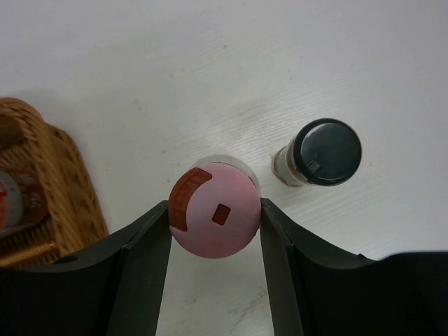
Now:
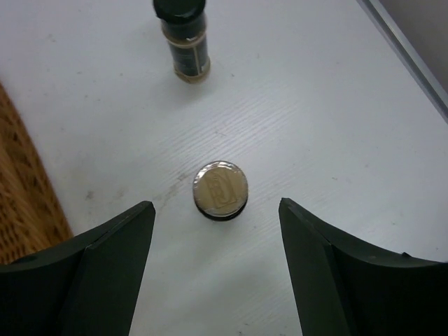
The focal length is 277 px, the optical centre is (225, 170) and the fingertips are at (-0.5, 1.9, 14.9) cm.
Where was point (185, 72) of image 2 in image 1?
[289, 181]
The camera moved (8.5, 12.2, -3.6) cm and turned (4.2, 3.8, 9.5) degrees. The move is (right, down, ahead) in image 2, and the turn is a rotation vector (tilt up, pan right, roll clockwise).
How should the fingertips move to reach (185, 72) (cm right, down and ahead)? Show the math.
Match in image 1: (289, 181)
Lens distortion: small
Corrected for the turn = (289, 181) rotated by (-4.2, -3.8, -9.5) degrees = (273, 192)
Disparity in y = 192 - 72 = 120 px
Pixels from centre = 192 - 170 = 22 px
Depth = (focal length * move down - pixels from centre * move ahead) / disparity = (277 * 12.2 - 22 * (-3.6)) / 120 = (3379.4 - (-79.2)) / 120 = 3458.6 / 120 = 28.8 cm
Right of the camera = (x - centre x) * depth / focal length = (185 - 225) * 28.8 / 277 = -4.2 cm
Down from the camera = (y - centre y) * depth / focal length = (72 - 170) * 28.8 / 277 = -10.2 cm
From the fingertips = (right, down, depth) - fingertips = (-4.2, -10.2, 28.8) - (-0.5, 1.9, 14.9) = (-3.7, -12.1, 13.9) cm
Between the fingers? no
